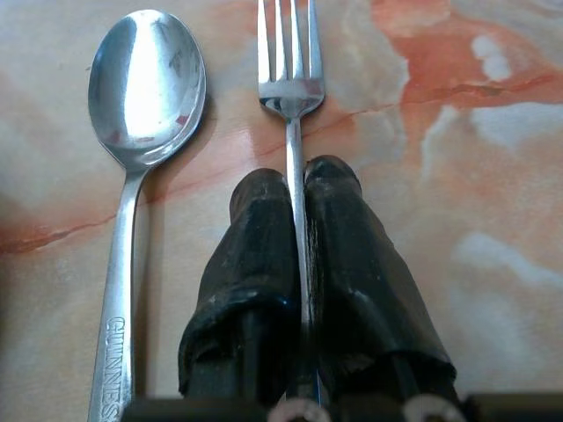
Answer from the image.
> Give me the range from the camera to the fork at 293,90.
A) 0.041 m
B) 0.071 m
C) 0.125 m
C
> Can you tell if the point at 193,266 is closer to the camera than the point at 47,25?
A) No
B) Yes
B
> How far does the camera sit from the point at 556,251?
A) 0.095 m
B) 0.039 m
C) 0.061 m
A
